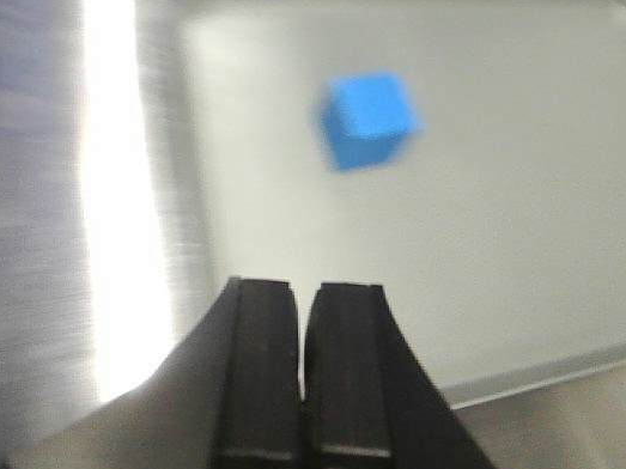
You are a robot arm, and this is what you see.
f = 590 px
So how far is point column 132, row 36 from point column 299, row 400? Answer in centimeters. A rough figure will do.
About 28 cm.
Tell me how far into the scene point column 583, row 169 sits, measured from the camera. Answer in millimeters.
About 345 mm.
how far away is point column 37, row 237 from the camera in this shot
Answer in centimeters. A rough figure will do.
About 26 cm.
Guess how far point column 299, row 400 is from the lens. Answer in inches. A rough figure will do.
About 3 in.
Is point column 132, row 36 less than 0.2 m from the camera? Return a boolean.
False
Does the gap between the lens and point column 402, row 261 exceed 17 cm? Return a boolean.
True
